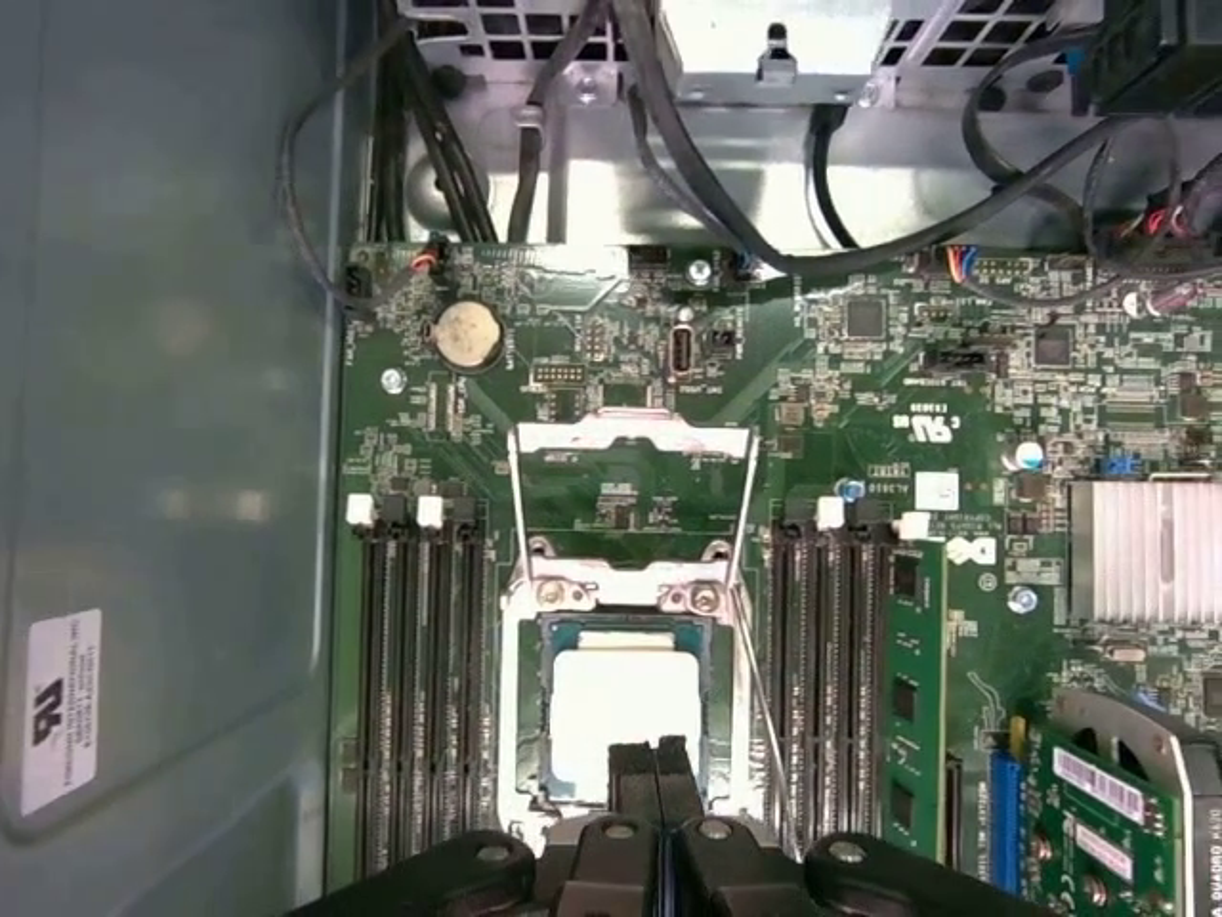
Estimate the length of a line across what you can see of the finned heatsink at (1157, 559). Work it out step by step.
Real size ≈ 4.1 cm
Endpoints: (1157, 484), (1157, 621)
Size in the image = 621 - 484 = 137 px
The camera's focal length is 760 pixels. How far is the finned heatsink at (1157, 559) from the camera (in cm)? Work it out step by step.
Depth = focal length * real size / size in the image = 760 * 4.1 / 137 = 22.7 cm
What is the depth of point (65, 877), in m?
0.125
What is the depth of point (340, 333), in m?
0.235
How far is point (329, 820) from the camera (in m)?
0.229
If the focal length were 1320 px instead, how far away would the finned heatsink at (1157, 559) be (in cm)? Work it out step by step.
Depth = focal length * real size / size in the image = 1320 * 4.1 / 137 = 39.5 cm
